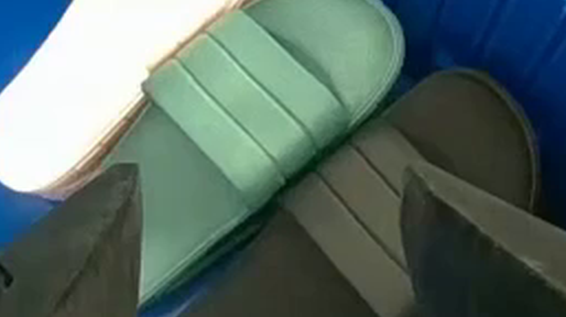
estimated depth of the wide strap at pixel (x=252, y=106) (centimetres): 39
the wide strap at pixel (x=252, y=106) grip opening (centimetres): 9
true distance the wide strap at pixel (x=252, y=106) to the black slide at pixel (x=305, y=313) (centimetres): 11
